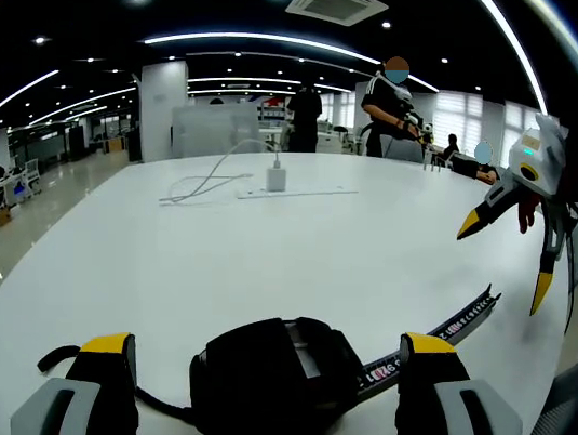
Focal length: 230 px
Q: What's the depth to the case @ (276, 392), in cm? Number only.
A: 6.2
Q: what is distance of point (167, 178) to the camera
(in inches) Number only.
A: 24.5
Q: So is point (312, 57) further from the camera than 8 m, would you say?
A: no
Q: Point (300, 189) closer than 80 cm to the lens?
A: yes
